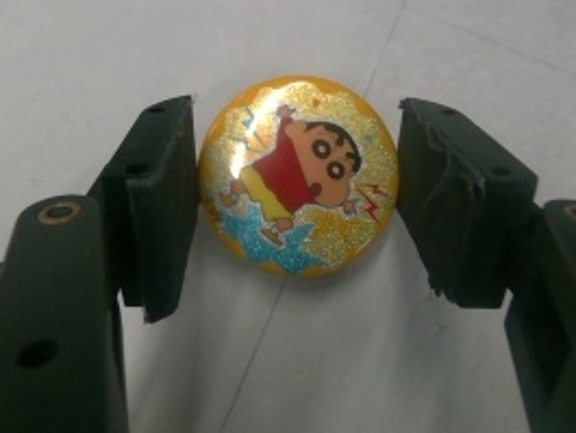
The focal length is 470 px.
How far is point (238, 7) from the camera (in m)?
0.131
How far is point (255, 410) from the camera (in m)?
0.104
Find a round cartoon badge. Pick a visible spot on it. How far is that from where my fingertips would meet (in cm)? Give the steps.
Where the fingertips would meet: pixel (286, 160), depth ~ 10.8 cm
Round cartoon badge: pixel (298, 170), depth ~ 9.2 cm
Ahead = object depth - fingertip depth = 9.2 - 10.8 = -1.6 cm
Right of the fingertips ~ 0.2 cm
Down from the fingertips ~ 0.3 cm
Straight-line distance = sqrt(ahead**2 + right**2 + down**2) = sqrt((-1.6)**2 + 0.2**2 + 0.3**2) = 1.6 cm
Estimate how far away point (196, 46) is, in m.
0.127
